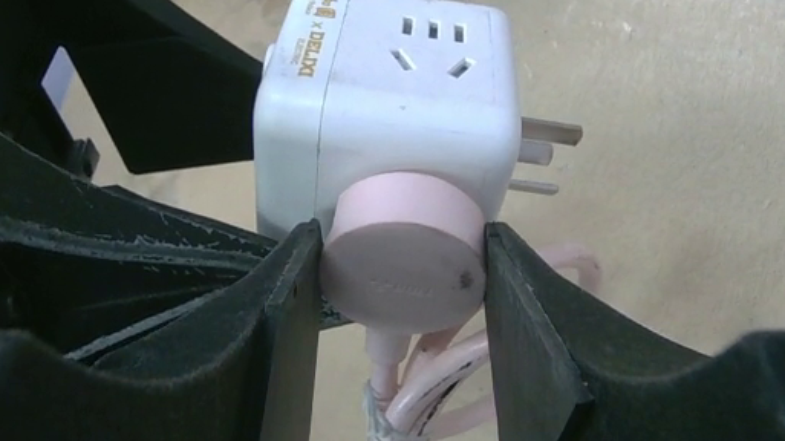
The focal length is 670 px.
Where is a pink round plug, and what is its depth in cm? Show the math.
Location: (403, 273)
Edges: (402, 172), (402, 333)
Span in pixels = 333 - 172 = 161 px
Real span ≈ 3.5 cm
Depth = focal length * real span / span in pixels = 670 * 3.5 / 161 = 14.6 cm
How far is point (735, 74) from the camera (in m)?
0.233
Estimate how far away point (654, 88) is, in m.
0.251
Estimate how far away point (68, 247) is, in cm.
12.3
